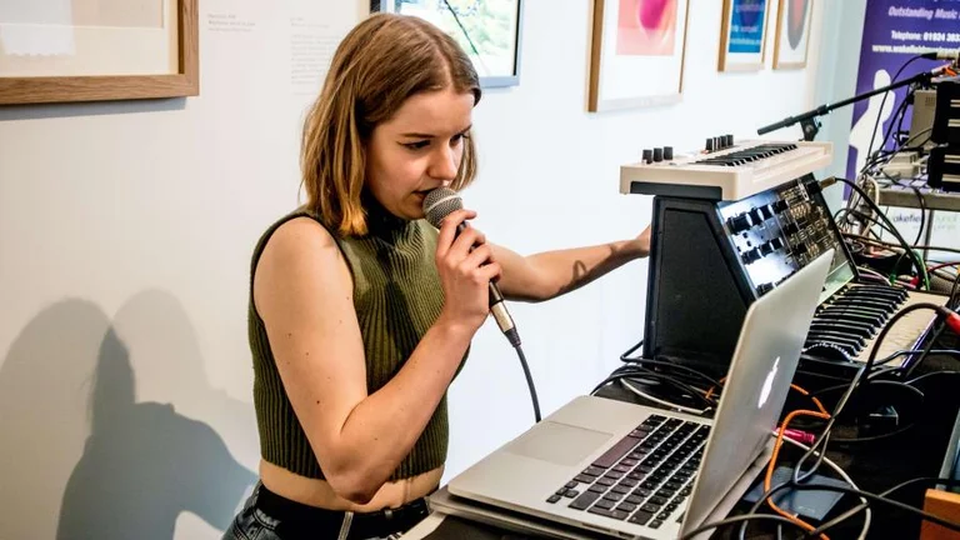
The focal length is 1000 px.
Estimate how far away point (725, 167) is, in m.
1.56
